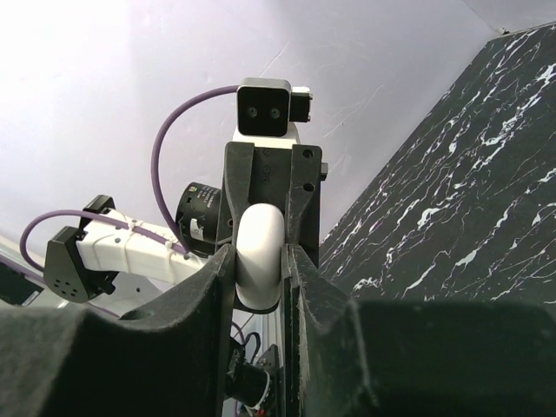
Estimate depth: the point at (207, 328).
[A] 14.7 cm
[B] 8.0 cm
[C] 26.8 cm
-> [B]
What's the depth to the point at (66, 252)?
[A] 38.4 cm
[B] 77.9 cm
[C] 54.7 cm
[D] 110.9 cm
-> [A]
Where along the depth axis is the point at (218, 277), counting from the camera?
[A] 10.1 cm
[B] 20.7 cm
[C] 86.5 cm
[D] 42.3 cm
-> [A]
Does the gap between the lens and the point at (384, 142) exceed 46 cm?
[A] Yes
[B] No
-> [A]
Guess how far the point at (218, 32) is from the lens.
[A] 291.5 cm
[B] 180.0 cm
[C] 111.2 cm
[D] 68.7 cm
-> [D]
